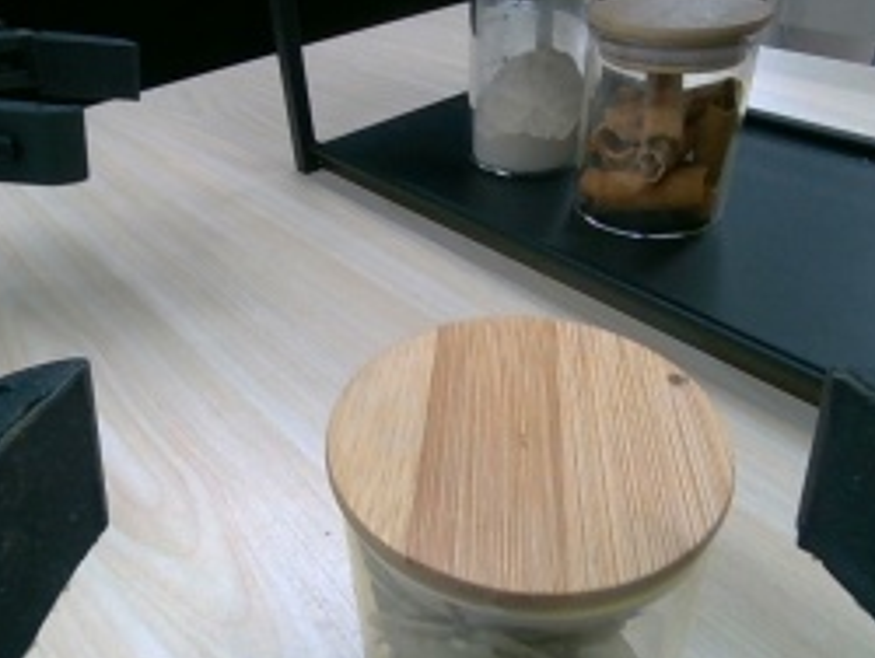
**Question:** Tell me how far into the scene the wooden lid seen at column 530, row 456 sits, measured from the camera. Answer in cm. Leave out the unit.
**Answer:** 13.3

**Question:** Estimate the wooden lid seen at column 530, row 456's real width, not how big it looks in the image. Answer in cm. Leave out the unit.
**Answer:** 6.8

